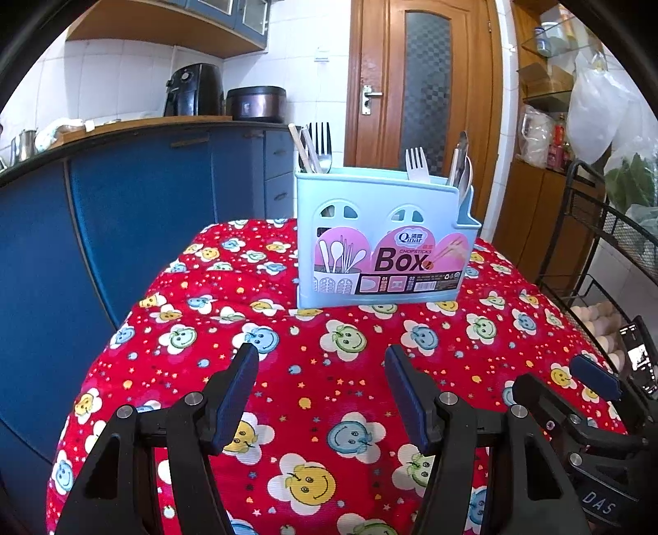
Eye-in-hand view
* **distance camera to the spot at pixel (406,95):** 1.03 metres
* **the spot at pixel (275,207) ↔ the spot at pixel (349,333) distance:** 1.15 metres
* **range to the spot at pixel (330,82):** 1.08 metres
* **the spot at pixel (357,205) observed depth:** 0.20 metres
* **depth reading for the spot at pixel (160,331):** 0.21 metres
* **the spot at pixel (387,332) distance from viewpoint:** 0.22 metres
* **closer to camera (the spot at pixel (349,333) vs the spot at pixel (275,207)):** The spot at pixel (349,333)
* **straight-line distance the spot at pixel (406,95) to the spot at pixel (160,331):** 1.46 metres
